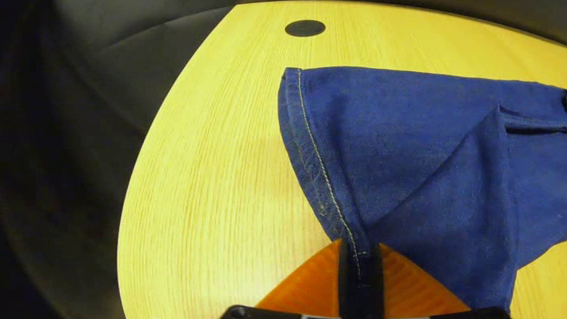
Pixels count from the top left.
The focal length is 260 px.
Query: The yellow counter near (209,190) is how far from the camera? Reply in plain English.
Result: The distance from the camera to the yellow counter near (209,190) is 7.3 inches.
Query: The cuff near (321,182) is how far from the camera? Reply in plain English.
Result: The distance from the camera to the cuff near (321,182) is 6.4 inches.
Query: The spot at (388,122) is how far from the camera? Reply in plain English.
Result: The distance from the camera to the spot at (388,122) is 7.0 inches.
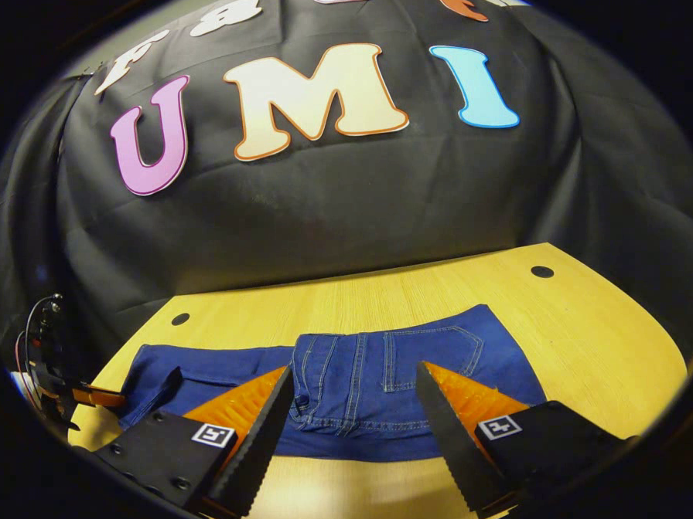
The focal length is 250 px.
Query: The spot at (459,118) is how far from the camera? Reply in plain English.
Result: The distance from the camera to the spot at (459,118) is 16.9 inches.
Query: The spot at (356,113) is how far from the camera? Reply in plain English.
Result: The distance from the camera to the spot at (356,113) is 17.0 inches.
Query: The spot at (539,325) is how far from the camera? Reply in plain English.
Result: The distance from the camera to the spot at (539,325) is 11.9 inches.
